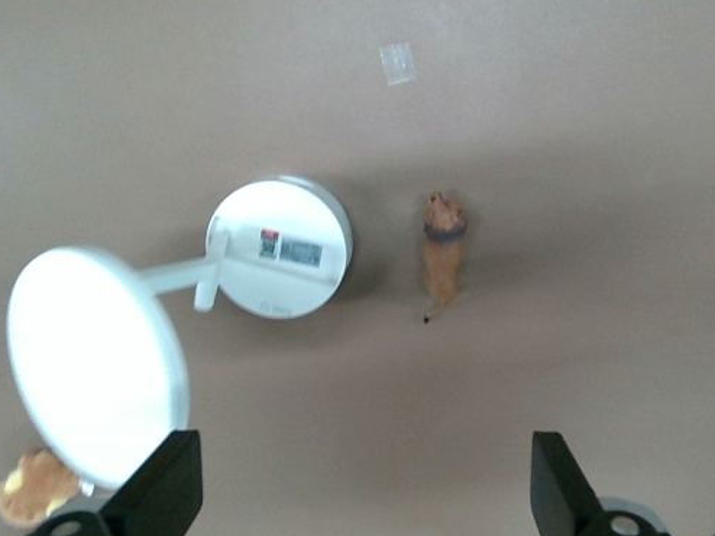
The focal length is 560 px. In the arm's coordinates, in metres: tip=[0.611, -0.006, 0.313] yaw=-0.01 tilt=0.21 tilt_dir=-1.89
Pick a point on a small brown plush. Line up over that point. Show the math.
Small brown plush: pixel (446, 226)
Where the gripper would land: (415, 197)
Offset right in the picture: about 0.025 m
Offset up in the picture: about -0.006 m
Picture right, in the arm's axes = (cos(yaw), sin(yaw)) = (cos(-0.01), sin(-0.01)) = (1.000, -0.010)
Picture up, in the arm's axes = (-sin(yaw), cos(yaw)) = (0.010, 1.000)
Move = offset right * picture right + offset up * picture up = 0.025 * (1.000, -0.010) + (-0.006) * (0.010, 1.000) = (0.025, -0.006) m
Target = tip + move = (0.611, -0.006) + (0.025, -0.006) = (0.636, -0.012) m
Distance to move = sqrt(0.025^2 + (-0.006)^2) = 0.026 m
Lined up already (within 0.02 m)? 0.026 >= 0.02, so no
